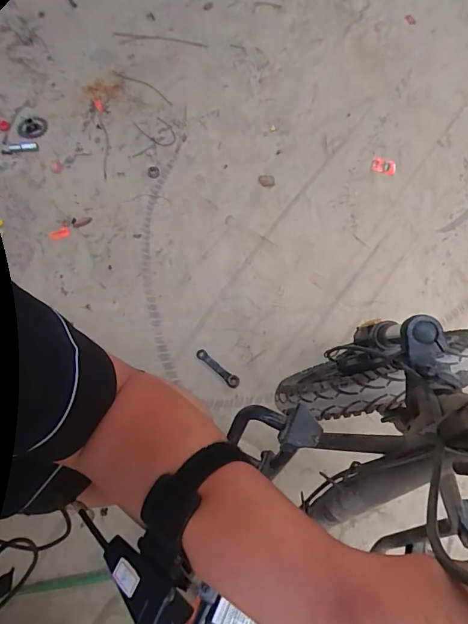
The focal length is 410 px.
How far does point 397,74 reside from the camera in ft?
4.336

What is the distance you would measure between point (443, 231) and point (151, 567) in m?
1.130

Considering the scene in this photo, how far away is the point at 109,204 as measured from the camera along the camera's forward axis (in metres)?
1.075

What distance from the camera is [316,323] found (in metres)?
1.014

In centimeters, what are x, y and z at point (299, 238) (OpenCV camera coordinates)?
(17.3, -19.6, 109.1)

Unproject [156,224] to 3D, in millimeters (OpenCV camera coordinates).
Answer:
(-201, -227, 1067)

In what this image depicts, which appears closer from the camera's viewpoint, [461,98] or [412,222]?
[412,222]

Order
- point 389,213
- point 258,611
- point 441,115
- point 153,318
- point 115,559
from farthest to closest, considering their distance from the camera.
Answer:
1. point 441,115
2. point 389,213
3. point 153,318
4. point 115,559
5. point 258,611

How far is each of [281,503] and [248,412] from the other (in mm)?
240

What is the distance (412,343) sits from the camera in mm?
453

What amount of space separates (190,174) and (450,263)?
744 millimetres

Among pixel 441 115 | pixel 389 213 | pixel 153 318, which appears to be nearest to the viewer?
pixel 153 318

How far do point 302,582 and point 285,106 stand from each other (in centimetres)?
125.9

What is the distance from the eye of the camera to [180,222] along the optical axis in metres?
1.076

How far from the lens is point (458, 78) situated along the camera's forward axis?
4.384ft

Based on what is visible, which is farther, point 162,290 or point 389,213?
point 389,213

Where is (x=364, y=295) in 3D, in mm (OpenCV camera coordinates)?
(334, -42, 1050)

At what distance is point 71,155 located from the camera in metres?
1.124

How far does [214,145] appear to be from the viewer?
1170 mm

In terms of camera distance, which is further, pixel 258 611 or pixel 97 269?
pixel 97 269

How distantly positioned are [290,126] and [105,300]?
28.65 inches

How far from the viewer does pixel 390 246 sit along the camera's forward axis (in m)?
1.102

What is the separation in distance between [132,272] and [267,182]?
0.448 m
